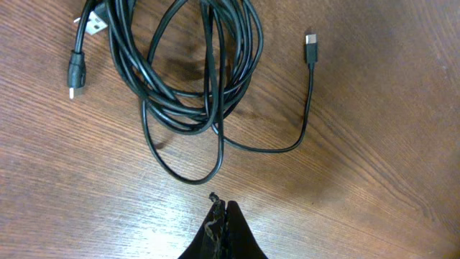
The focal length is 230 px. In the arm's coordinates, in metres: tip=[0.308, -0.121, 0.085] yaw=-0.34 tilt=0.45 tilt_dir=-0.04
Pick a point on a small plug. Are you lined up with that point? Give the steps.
Small plug: at (77, 67)
Going straight down, the gripper lands at: (176, 135)
Offset right in the image ~ -0.056 m
Offset up in the image ~ 0.052 m
Image right, in the arm's axes = (cos(yaw), sin(yaw)) = (cos(-0.34), sin(-0.34)) = (0.943, -0.333)
Image up, in the arm's axes = (-sin(yaw), cos(yaw)) = (0.333, 0.943)
Move = offset right * image right + offset up * image up = -0.056 * (0.943, -0.333) + 0.052 * (0.333, 0.943) = (-0.035, 0.068) m
New position = tip + move = (0.308, -0.121) + (-0.035, 0.068) = (0.273, -0.053) m
Length of the move = sqrt((-0.035)**2 + 0.068**2) = 0.076 m
Lined up (within 0.02 m)? 0.076 >= 0.02, so no
